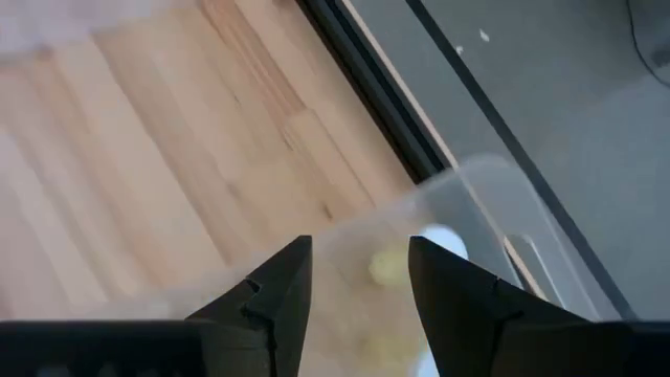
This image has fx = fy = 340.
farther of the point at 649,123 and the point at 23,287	The point at 649,123
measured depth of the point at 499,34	61.4 inches
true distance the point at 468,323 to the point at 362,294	5.4 inches
